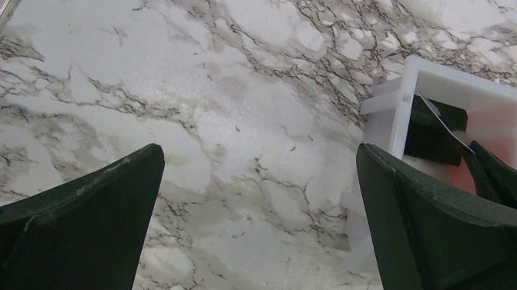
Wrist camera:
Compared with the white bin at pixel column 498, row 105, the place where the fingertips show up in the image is lower.
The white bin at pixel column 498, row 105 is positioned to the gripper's right.
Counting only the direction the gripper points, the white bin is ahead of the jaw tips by 11 centimetres.
